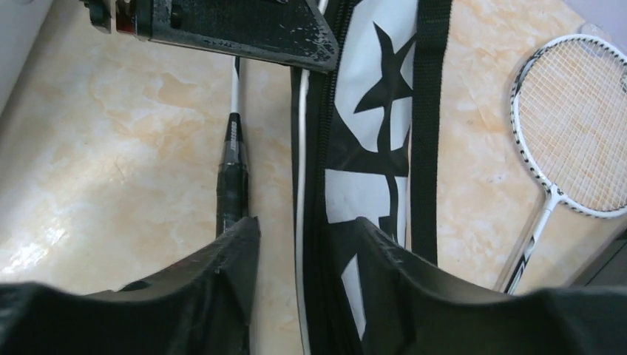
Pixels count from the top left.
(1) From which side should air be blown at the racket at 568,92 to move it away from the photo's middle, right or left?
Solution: Left.
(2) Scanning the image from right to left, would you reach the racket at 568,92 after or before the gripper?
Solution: Before.
